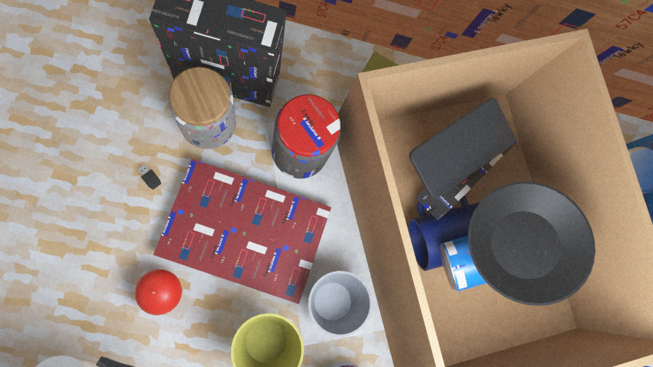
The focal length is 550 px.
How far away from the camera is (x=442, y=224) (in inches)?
30.20

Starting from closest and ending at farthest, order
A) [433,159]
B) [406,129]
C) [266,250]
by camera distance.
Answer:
1. [433,159]
2. [266,250]
3. [406,129]

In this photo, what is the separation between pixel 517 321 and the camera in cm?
83.0

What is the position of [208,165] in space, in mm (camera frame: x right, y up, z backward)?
(-170, 26, -794)

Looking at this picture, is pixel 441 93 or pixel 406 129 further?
pixel 406 129

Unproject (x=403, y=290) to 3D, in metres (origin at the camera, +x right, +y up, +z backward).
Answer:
(0.091, -0.128, -0.652)

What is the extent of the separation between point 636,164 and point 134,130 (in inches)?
28.40

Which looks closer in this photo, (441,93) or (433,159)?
(433,159)

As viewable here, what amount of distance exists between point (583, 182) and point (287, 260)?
1.382ft

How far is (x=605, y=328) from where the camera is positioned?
2.519ft

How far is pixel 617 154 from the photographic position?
667mm

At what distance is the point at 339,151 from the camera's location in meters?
0.841

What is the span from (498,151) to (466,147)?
50mm

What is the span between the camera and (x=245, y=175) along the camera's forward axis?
2.694 feet

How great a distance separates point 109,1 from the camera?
2.759 feet

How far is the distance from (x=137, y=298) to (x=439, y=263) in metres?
0.414

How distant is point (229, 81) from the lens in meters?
0.772

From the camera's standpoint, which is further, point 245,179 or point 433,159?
point 245,179

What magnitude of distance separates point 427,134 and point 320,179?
0.185 metres

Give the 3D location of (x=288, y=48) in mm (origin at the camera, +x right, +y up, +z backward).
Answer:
(-59, 213, -864)

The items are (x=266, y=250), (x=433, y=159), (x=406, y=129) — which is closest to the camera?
(x=433, y=159)

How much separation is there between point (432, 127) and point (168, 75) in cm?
41.5

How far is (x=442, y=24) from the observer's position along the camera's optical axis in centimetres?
135.5
